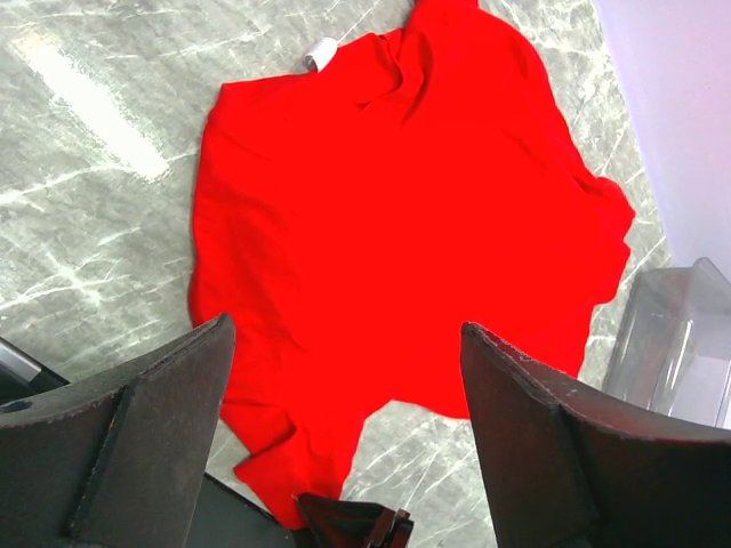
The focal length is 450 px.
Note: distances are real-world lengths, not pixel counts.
(1) How much distance lies between point 216,153 and point 329,313, point to point?
Solution: 15.9 cm.
(2) Is point 329,313 nearer to the camera than point 207,307, or the other way round?
Solution: Point 207,307.
(3) Who is nearer to the camera, point 33,323 or point 264,424?
Solution: Point 33,323.
(4) Can you tell if point 350,287 is closer to the camera than point 216,153?
Solution: No.
(5) Give me the range from the camera to point 657,287.
Solution: 73.4 cm.
